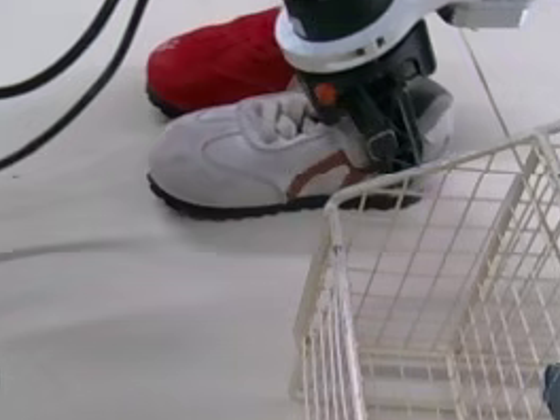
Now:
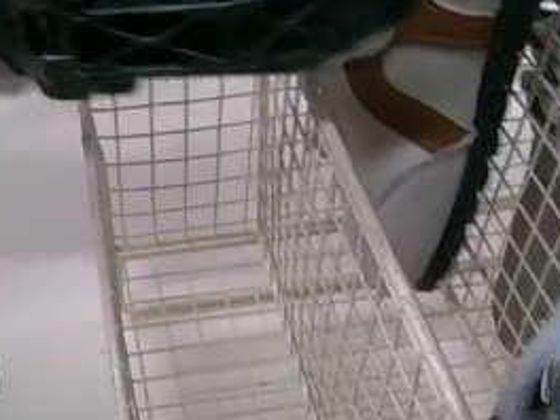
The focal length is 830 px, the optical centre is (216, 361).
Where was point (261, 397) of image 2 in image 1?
out of view
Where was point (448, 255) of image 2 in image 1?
out of view
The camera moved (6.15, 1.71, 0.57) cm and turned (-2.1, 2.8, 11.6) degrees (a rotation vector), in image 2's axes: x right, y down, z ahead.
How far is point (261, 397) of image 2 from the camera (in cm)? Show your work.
In image 1: out of view, so can't triangulate
Depth ≈ 30.3 cm
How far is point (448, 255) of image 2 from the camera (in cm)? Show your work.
In image 1: out of view, so can't triangulate
Depth ≈ 27.0 cm
